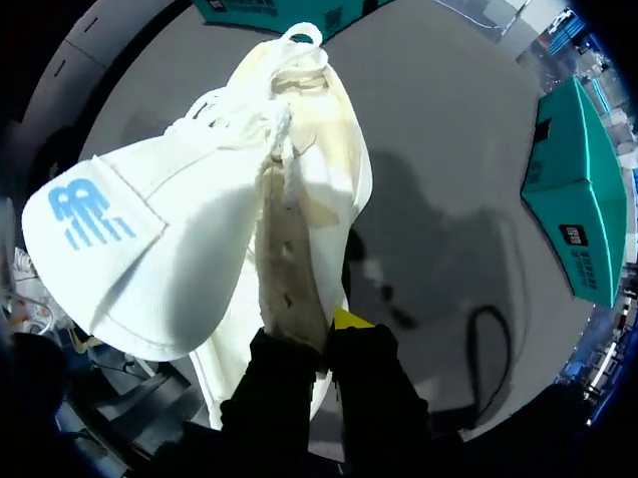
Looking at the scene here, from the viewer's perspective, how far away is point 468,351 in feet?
0.76

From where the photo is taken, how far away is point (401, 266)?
0.786 ft

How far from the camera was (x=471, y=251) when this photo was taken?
0.747 feet

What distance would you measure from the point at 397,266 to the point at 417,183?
0.338 feet

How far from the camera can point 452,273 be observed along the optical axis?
0.23 meters

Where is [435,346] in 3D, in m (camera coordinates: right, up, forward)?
(0.161, -0.152, 0.237)

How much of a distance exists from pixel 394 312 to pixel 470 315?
121 millimetres

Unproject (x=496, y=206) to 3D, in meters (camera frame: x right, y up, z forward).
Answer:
(0.249, 0.042, 0.220)

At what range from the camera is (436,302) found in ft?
0.77

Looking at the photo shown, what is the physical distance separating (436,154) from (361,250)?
0.520 feet

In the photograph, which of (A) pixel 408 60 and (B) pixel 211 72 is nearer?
(A) pixel 408 60

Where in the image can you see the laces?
[230, 123]

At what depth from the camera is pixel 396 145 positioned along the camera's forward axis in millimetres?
234

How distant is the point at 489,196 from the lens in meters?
0.22

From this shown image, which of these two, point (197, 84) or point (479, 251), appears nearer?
point (479, 251)

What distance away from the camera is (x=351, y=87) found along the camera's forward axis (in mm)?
235

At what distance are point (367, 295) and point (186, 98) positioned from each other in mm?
435
